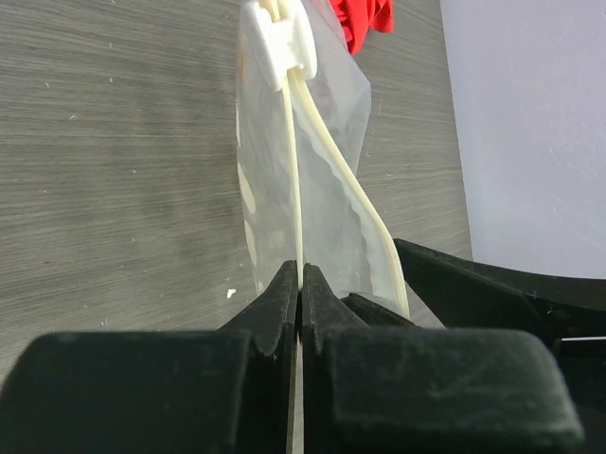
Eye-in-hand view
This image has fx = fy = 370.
### Is the distance from the camera to the point at 239,372 greater than the distance to the point at 139,287?
No.

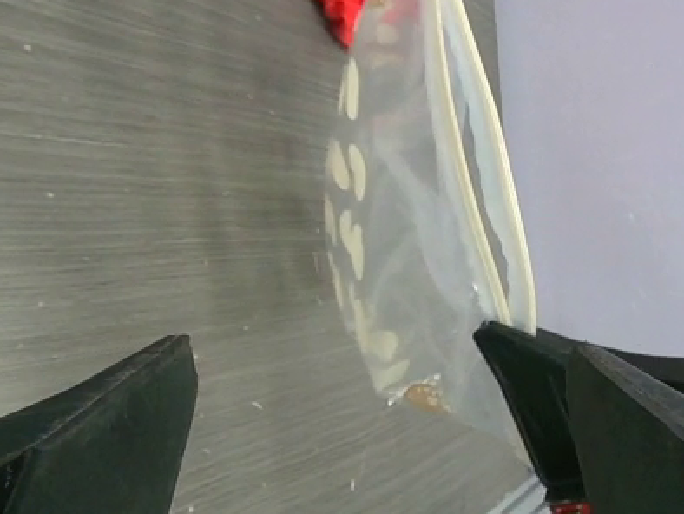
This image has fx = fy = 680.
### Is the distance from the camera to the point at 394,101 greater than the distance to the point at 236,2?
No.

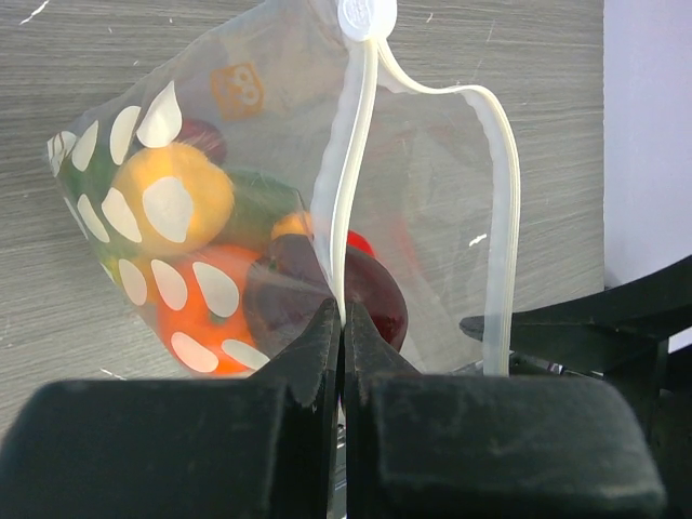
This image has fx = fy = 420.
### Is the distance from the camera to the point at 652,247 greater than the distance to the point at 361,190?
Yes.

